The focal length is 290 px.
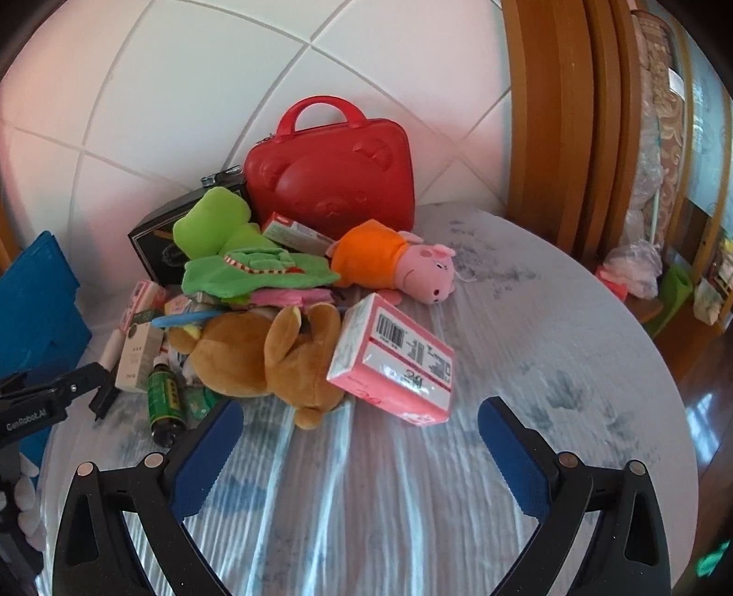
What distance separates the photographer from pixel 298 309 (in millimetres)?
263

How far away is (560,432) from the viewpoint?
231 mm

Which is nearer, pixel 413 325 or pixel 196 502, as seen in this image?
pixel 196 502

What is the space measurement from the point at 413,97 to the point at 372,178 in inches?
10.82

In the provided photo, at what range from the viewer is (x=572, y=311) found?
1.169 feet

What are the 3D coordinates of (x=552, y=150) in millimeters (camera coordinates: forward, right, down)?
(514, 446, -362)

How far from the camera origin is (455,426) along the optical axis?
0.870 feet

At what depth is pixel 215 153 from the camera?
0.498 m

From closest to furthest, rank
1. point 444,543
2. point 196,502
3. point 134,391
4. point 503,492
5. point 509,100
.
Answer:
point 196,502
point 444,543
point 503,492
point 134,391
point 509,100

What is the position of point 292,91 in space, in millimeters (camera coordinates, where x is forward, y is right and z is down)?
(460, -147, -426)

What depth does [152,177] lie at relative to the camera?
476 mm

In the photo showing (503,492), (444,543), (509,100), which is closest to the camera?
(444,543)

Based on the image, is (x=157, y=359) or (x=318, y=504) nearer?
(x=318, y=504)

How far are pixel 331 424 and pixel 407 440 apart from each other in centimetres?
8.4

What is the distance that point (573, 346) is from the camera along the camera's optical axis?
31.0cm

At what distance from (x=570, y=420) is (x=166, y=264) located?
0.724 m

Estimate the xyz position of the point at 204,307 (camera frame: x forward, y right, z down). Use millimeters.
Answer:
(283, -182, 9)

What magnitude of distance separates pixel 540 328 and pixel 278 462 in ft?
1.218

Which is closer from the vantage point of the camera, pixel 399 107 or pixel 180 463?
pixel 180 463

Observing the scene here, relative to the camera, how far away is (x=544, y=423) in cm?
24.4

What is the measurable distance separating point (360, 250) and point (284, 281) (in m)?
0.142

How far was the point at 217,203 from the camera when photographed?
394mm

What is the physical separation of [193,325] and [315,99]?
38.9cm
